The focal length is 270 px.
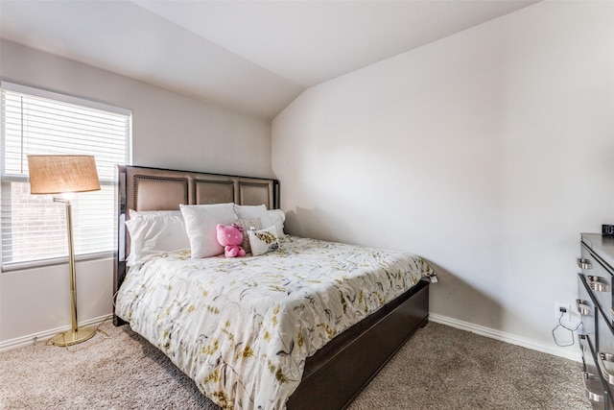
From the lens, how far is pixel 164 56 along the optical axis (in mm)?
2486

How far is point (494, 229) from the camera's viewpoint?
2.22 metres

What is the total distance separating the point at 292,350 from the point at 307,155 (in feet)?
8.97

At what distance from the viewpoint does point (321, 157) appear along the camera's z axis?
11.1ft

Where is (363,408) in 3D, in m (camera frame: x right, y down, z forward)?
(0.31, 1.11, 1.47)

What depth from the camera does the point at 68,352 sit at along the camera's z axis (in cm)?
198

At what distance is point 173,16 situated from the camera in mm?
2160

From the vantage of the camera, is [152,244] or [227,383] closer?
[227,383]

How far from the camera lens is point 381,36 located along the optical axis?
2449 millimetres

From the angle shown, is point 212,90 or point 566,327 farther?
point 212,90

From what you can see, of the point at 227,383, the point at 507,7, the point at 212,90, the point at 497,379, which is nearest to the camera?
the point at 227,383

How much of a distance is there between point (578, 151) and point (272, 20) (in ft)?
8.31

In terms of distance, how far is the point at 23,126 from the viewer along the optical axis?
2100 millimetres

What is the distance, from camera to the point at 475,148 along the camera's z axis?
2.31 meters

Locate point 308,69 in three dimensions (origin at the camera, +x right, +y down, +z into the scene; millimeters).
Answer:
(16, -1551, 3066)

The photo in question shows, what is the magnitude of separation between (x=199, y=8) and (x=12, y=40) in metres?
1.40

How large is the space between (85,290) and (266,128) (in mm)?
2801

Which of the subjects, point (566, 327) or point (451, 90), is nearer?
point (566, 327)

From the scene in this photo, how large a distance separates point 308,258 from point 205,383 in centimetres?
110

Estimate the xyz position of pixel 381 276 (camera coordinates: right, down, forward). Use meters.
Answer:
(0.52, 0.50, 1.88)

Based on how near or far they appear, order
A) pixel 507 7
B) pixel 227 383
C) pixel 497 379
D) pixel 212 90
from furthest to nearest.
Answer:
pixel 212 90 > pixel 507 7 > pixel 497 379 > pixel 227 383

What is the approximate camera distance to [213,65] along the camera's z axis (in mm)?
2758

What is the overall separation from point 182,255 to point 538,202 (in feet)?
9.41
